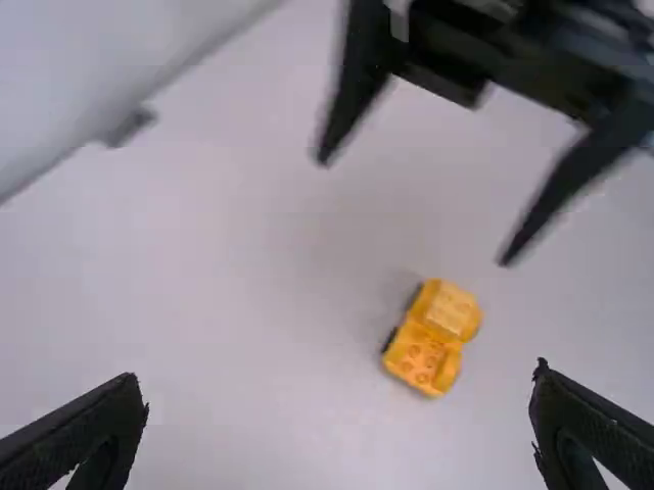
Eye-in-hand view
* **distance camera to the car:** 13.1 in
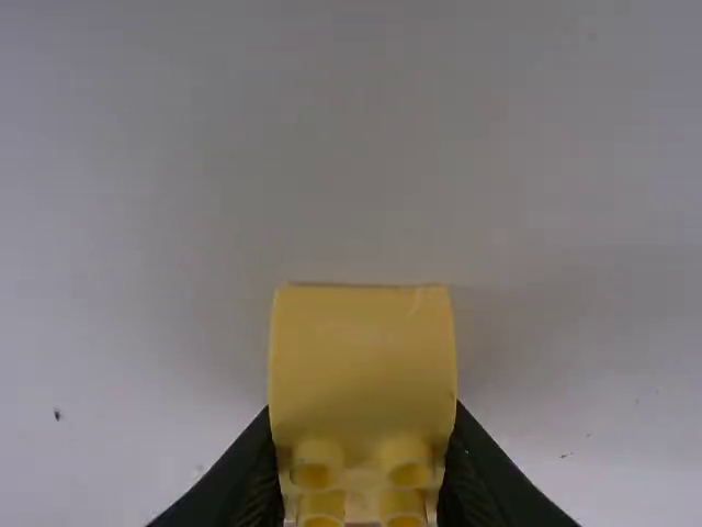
* **distance camera to the yellow block @ (362, 363):** 2.9 in
